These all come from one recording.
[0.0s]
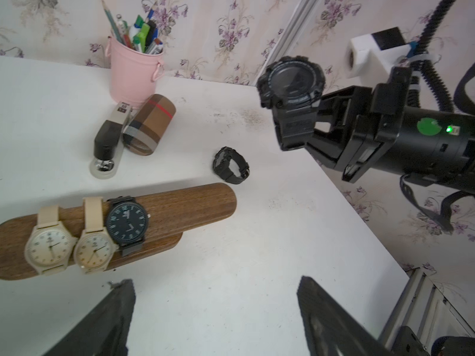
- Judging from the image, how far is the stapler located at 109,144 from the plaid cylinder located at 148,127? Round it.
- 10 cm
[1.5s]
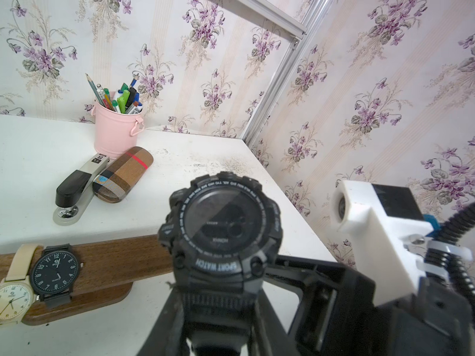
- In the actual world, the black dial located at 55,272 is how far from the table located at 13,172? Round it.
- 27 cm
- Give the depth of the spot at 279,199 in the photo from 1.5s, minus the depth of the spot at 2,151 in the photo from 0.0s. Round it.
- 40 cm
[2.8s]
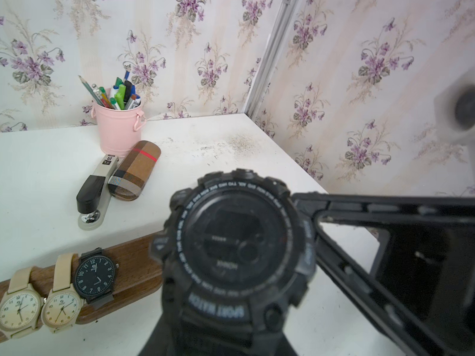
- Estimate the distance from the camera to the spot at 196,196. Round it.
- 7 cm
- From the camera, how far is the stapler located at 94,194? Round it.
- 30 cm
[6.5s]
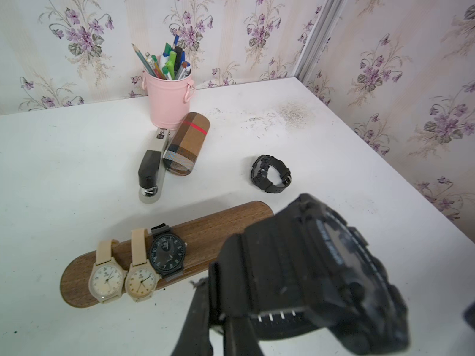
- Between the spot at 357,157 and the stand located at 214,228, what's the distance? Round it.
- 46 cm
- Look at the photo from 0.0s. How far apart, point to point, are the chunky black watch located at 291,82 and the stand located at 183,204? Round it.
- 17 cm
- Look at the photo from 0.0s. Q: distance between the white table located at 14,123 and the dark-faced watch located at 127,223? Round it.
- 27 cm
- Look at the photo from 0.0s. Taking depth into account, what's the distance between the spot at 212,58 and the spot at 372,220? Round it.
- 68 cm
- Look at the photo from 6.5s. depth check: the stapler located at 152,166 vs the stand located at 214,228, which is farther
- the stapler
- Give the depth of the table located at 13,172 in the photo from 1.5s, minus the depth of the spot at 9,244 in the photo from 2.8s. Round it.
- 5 cm
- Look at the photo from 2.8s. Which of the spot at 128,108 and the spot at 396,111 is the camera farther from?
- the spot at 396,111
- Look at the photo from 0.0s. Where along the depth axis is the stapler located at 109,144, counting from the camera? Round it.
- 27 cm
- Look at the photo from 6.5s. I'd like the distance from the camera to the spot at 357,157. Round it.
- 54 cm
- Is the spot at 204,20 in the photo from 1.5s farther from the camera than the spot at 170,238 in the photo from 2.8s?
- yes
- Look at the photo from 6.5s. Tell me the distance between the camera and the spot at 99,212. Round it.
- 31 cm
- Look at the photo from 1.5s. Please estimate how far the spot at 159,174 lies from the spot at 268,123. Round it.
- 51 cm
